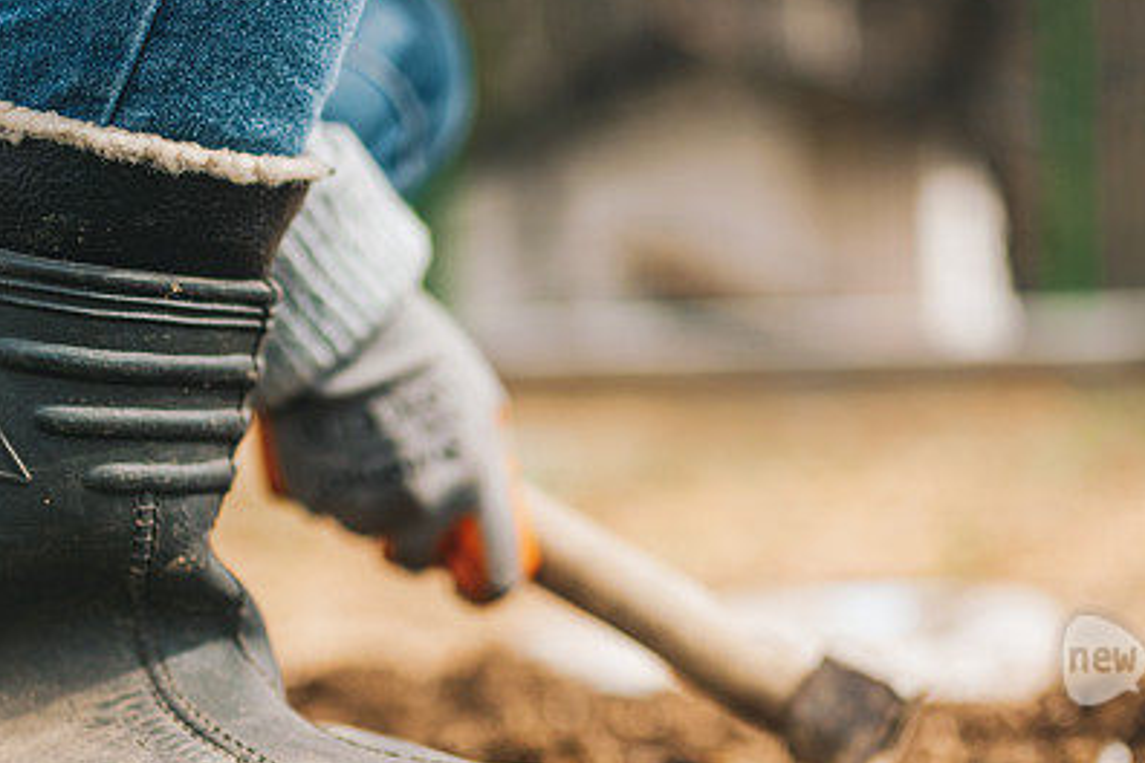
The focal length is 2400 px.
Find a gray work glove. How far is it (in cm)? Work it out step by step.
Location: (386, 388)
Opposite edges: (316, 134), (466, 596)
Span in the image = sqrt((466 - 316)^2 + (596 - 134)^2) = 486 px
Real span ≈ 17.3 cm
Distance from the camera = focal length * real span / span in the image = 2400 * 17.3 / 486 = 85.4 cm
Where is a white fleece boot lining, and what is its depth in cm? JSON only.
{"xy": [73, 134], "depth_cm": 70.1}
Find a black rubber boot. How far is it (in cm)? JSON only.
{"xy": [114, 579], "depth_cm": 75.1}
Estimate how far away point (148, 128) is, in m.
0.71
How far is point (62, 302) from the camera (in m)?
0.72
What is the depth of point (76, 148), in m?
0.70
